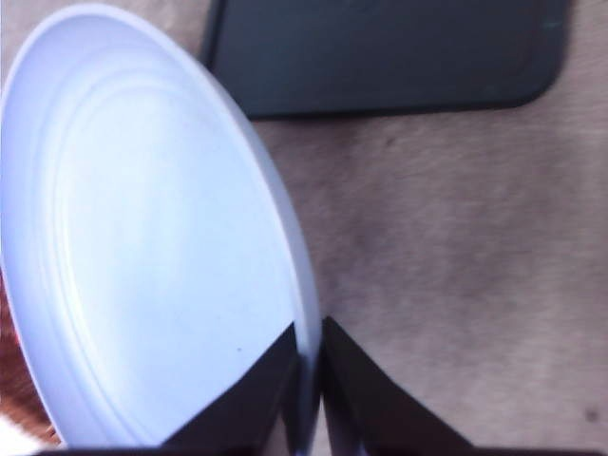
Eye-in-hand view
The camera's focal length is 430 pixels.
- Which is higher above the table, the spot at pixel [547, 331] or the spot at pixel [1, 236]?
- the spot at pixel [1, 236]
